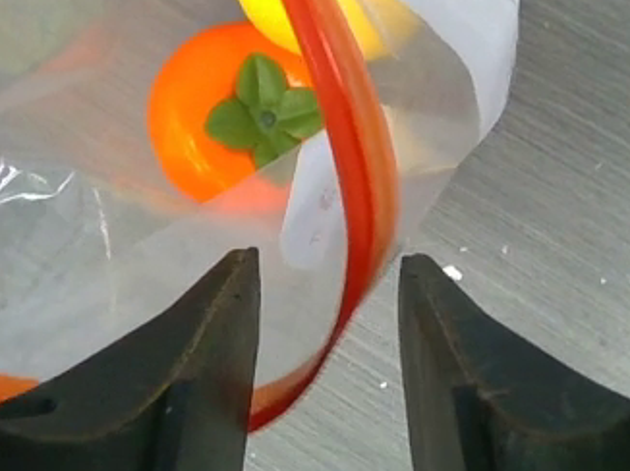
Estimate depth: the point at 101,0. A rough figure will do. 377 millimetres, roughly.
How far back from the lens is the point at 138,134? A rough figure will do. Roughly 382 millimetres from the viewpoint.
Work out how far the point at 567,190 is from the camera's viewpoint. A rough figure will do. Close to 334 millimetres.
How far back from the lens is the point at 118,166? A rough figure will do. 388 millimetres or so.
how far behind the point at 431,390, depth-wise, is the point at 385,404? A rough figure will do. About 271 millimetres.
Give the depth of the point at 584,209 relative to the camera. A rough figure will do. 334 millimetres.
